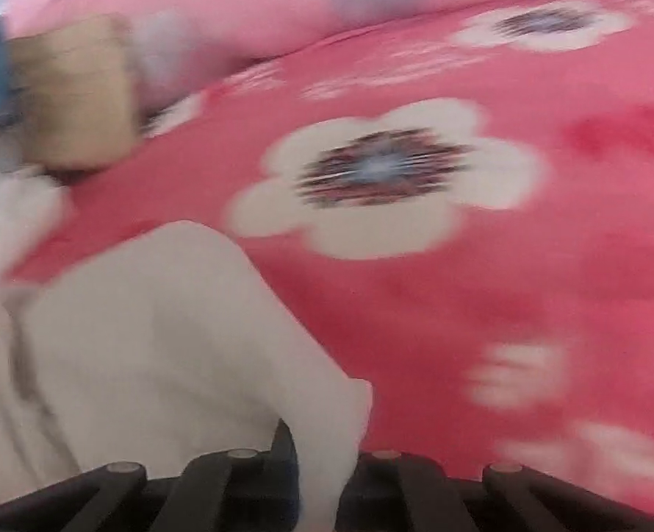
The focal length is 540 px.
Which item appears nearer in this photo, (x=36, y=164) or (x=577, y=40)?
(x=577, y=40)

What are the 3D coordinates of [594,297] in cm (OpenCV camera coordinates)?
(13.6, 1.5, 25.5)

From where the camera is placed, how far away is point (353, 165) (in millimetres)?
448

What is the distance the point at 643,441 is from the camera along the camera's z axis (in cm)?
18.2

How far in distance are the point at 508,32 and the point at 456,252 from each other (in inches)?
17.52

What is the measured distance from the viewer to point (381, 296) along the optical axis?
1.004ft

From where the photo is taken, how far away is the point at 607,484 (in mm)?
174

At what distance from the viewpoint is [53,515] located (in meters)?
0.072

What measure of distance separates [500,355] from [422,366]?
3.7 centimetres

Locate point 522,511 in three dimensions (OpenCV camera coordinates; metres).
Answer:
(0.029, 0.036, 0.072)

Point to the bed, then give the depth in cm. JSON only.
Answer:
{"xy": [650, 250], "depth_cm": 26.8}

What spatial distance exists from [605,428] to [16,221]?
58.1cm

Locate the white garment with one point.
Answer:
(143, 353)

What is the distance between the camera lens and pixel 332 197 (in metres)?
0.417

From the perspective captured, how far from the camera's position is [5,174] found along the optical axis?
0.568 metres

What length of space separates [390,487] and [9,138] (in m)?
0.650

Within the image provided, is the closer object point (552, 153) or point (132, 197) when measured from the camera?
point (552, 153)

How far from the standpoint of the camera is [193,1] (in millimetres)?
678
